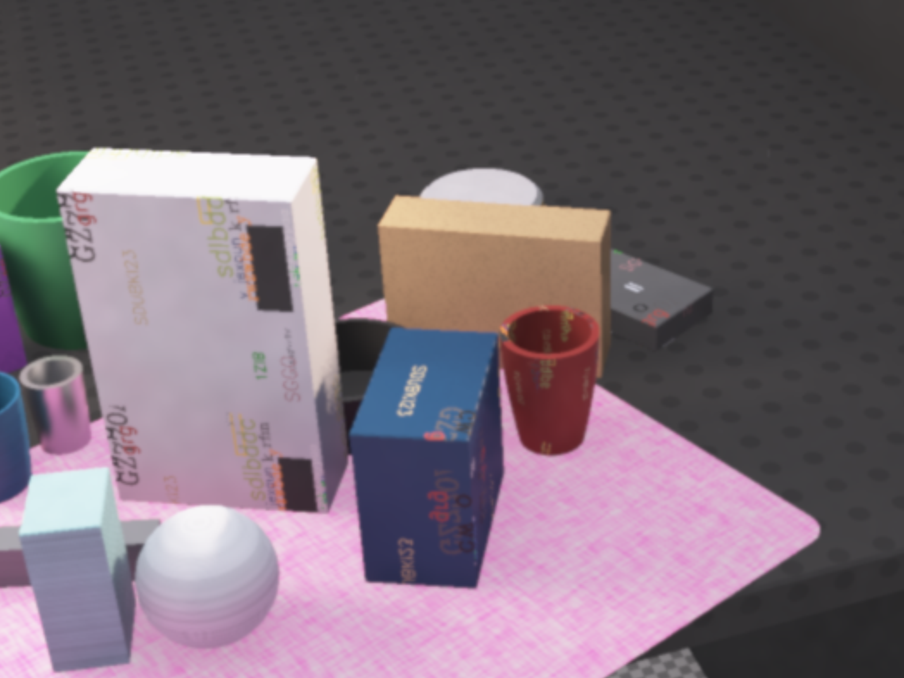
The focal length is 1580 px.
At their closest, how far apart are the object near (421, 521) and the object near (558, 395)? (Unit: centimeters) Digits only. 1.6
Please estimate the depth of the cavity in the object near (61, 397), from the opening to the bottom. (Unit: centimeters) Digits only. 4.2
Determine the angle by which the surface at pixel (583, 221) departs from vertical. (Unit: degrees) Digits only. 90
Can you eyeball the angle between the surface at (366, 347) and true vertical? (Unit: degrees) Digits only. 3
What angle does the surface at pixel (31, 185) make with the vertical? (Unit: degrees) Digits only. 1
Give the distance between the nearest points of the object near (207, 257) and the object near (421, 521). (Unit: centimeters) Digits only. 3.1
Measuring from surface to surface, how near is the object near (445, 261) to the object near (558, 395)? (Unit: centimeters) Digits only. 3.5
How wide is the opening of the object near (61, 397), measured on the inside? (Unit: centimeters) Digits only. 2.6
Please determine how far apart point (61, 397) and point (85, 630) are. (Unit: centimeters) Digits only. 17.9
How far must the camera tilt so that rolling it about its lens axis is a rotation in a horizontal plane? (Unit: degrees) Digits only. 58
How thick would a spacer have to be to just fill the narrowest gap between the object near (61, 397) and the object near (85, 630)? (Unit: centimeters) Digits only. 13.1
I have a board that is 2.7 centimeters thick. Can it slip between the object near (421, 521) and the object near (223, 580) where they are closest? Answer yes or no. Yes
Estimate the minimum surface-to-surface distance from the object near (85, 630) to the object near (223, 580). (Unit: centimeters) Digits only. 0.7
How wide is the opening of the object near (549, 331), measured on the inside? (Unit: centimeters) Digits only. 4.6
